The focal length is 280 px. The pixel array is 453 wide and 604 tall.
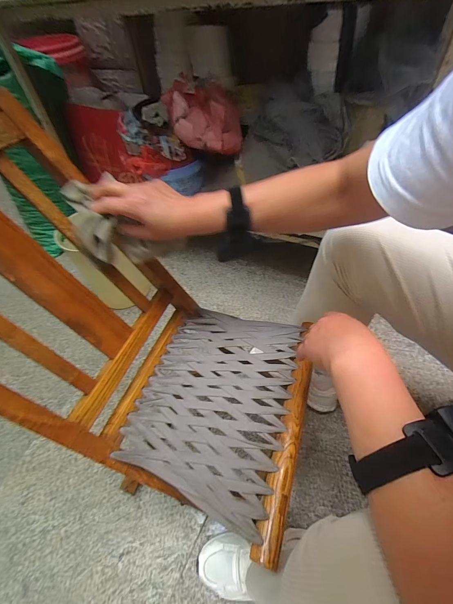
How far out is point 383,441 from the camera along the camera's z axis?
0.208 meters

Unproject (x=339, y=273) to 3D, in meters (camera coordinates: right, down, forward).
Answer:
(0.200, -0.051, 0.490)

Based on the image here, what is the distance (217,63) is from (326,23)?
41.4 cm

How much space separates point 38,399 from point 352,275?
0.853m

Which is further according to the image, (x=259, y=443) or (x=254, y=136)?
(x=254, y=136)

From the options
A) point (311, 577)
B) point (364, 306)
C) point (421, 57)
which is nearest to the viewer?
point (311, 577)

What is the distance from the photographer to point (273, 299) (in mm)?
976

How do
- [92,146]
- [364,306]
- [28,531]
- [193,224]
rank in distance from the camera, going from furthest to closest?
[92,146] → [28,531] → [364,306] → [193,224]

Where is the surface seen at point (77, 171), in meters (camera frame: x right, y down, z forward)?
(-0.226, -0.198, 0.416)

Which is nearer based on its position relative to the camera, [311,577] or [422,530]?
[422,530]

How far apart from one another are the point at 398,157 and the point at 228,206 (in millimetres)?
196

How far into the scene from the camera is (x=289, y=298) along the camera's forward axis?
97.8 cm

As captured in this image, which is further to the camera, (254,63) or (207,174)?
(254,63)

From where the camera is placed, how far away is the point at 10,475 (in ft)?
2.182

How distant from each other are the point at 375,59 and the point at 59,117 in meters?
0.971

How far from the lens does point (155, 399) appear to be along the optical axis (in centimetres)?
45.7

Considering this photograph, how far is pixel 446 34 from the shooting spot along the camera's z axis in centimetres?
64.7

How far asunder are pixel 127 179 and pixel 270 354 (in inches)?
33.02

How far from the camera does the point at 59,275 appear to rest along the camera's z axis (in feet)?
1.275

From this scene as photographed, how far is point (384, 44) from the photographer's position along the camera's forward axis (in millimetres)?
695

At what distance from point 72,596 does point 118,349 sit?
51.3 centimetres

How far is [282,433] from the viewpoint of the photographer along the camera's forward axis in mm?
416

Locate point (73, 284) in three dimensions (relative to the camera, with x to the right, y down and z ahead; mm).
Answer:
(-223, -25, 402)
